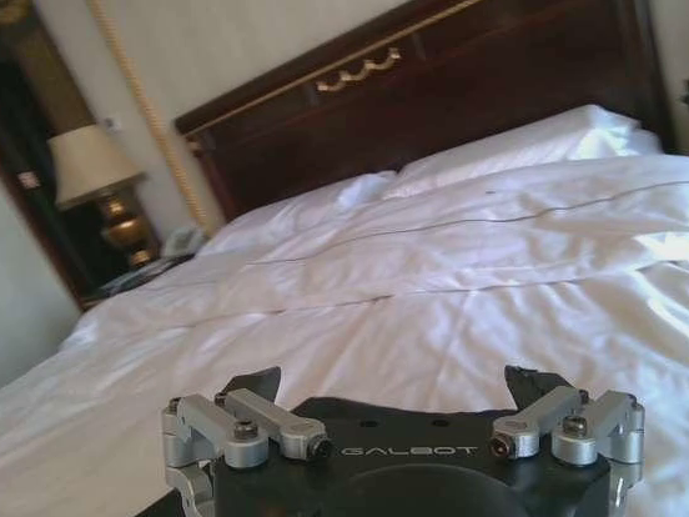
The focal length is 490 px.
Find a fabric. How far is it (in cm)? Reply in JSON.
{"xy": [583, 132], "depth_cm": 128.6}
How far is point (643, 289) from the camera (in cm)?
62.2
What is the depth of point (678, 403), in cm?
45.5
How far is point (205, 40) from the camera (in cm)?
213.8
